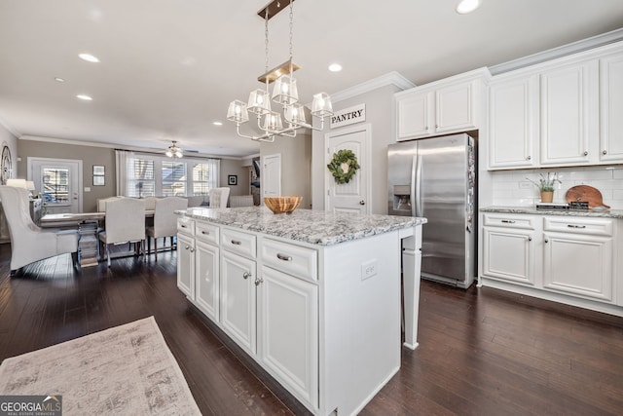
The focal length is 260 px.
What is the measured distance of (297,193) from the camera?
615 centimetres

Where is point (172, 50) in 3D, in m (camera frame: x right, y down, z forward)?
(-1.44, -1.64, 2.72)

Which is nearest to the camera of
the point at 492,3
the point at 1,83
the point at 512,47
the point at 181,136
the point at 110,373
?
the point at 110,373

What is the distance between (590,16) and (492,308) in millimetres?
2656

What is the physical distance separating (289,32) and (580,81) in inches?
110

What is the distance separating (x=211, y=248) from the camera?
6.38 ft

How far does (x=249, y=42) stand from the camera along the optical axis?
2582 mm

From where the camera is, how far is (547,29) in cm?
241

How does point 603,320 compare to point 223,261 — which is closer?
point 223,261

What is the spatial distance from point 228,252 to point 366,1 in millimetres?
2156

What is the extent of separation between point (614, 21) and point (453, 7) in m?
1.54

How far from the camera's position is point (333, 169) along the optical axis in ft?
12.8

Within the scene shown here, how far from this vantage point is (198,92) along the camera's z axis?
12.7 feet

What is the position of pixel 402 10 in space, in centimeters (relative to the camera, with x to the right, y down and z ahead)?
(74, -160, 213)

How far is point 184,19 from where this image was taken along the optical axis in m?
2.24

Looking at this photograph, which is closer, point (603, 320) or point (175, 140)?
point (603, 320)

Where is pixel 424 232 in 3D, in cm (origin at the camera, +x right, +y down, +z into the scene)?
(134, 29, 310)

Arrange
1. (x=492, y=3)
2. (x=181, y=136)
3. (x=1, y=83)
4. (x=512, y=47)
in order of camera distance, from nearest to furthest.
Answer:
(x=492, y=3)
(x=512, y=47)
(x=1, y=83)
(x=181, y=136)

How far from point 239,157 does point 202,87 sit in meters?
7.40

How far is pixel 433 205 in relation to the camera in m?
2.99

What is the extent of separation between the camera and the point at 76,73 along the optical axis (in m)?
3.22

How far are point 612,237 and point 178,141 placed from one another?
868 centimetres

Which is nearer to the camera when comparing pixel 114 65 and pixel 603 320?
pixel 603 320
